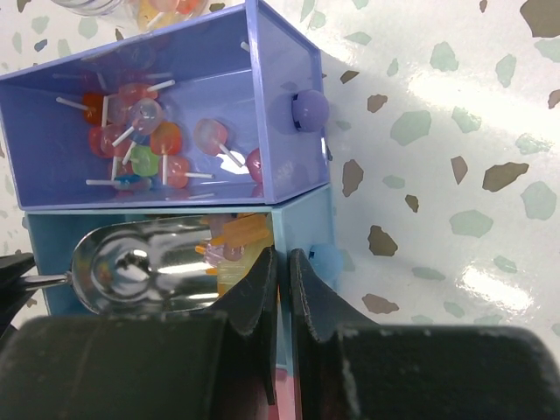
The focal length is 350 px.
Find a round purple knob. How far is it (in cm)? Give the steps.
Location: (310, 104)
Edge pixels: (311, 90), (311, 131)
Apparent size = 131 - 90 = 41 px
Actual size ≈ 1.8 cm
Depth = focal length × actual size / apparent size = 350 × 1.8 / 41 = 15.4 cm
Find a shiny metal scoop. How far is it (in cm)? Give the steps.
Location: (136, 267)
Edge pixels: (71, 274), (204, 261)
Apparent size = √((204 - 71)² + (274 - 261)²) = 134 px
Actual size ≈ 8.0 cm
Depth = focal length × actual size / apparent size = 350 × 8.0 / 134 = 20.9 cm
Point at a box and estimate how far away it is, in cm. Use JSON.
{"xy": [240, 87], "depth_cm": 19.9}
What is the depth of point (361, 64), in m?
0.180
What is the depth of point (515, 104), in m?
0.158
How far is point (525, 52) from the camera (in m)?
0.153
